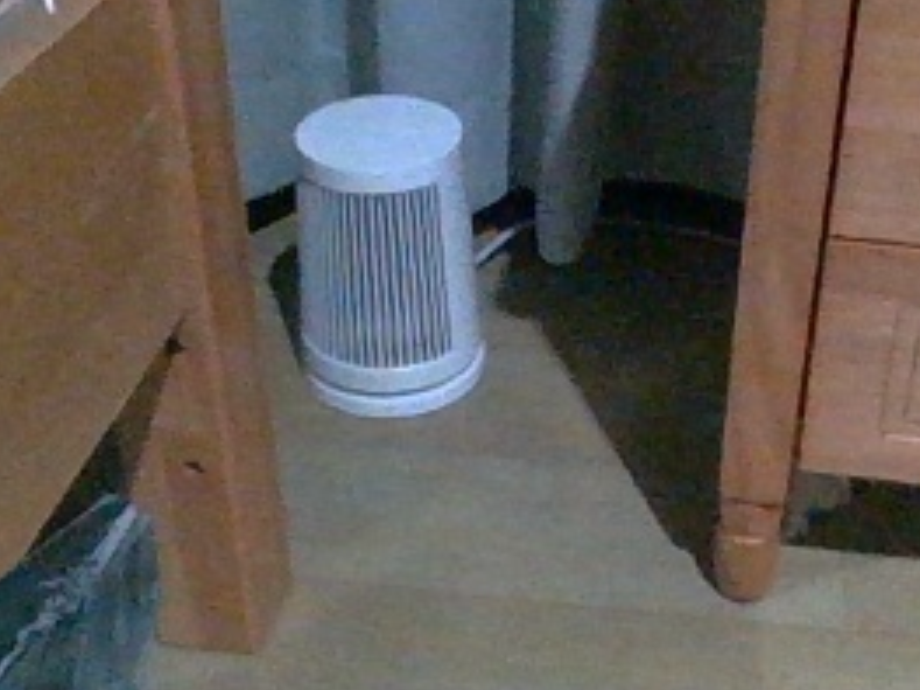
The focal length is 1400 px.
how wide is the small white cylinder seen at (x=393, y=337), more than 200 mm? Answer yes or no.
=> no
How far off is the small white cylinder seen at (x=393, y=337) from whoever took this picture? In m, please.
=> about 0.92 m
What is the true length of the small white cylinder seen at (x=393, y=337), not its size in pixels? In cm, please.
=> about 21 cm
